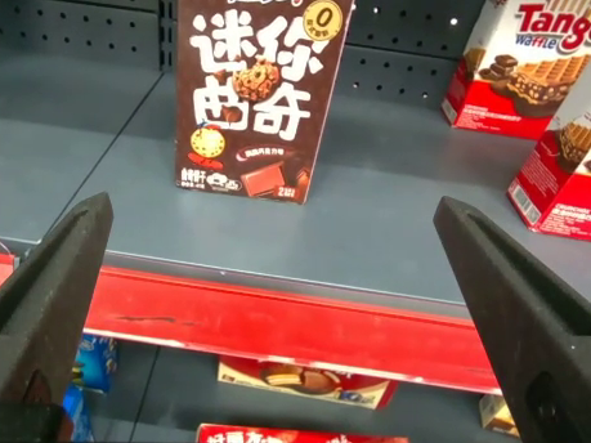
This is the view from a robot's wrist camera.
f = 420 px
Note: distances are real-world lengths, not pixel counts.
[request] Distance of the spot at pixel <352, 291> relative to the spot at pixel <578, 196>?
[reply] My estimate is 172 mm.
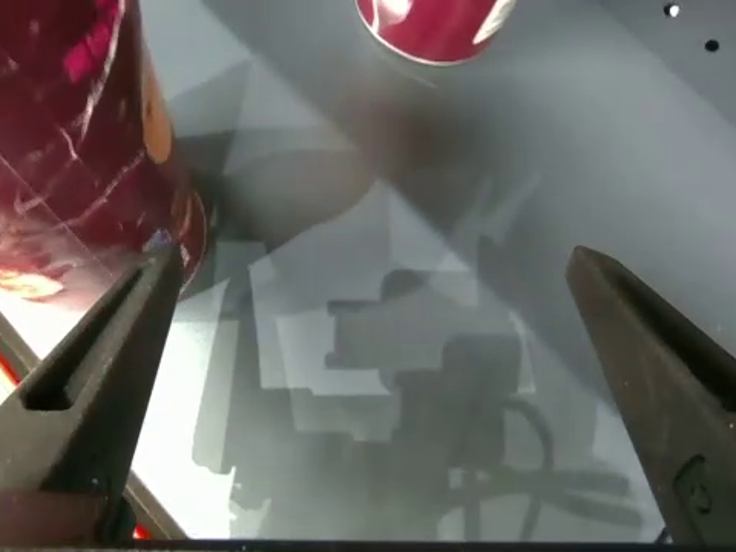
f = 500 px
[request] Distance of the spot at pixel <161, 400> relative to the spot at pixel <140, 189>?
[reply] My estimate is 94 mm.
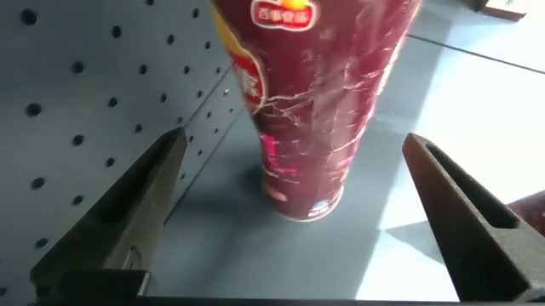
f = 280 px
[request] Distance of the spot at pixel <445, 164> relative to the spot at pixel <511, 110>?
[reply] My estimate is 226 mm.
